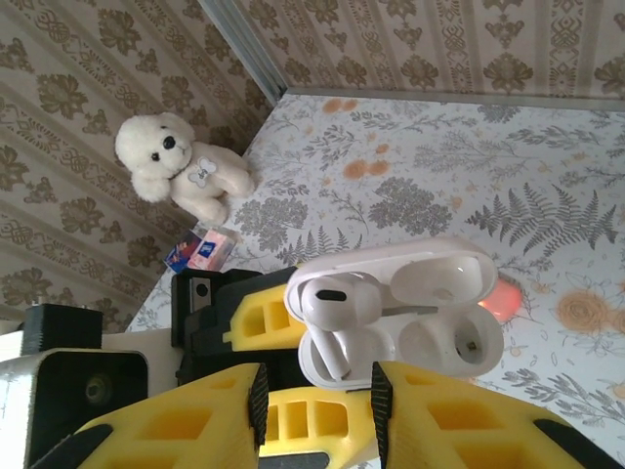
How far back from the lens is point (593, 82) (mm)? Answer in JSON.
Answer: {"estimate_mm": 502}
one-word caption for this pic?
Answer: Earbuds
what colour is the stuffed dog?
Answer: cream white
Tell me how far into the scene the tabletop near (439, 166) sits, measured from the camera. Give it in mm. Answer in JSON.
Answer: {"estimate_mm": 556}
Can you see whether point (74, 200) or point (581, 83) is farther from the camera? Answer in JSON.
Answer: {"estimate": "point (74, 200)"}
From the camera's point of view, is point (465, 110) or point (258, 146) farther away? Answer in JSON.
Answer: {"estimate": "point (258, 146)"}
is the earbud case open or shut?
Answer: open
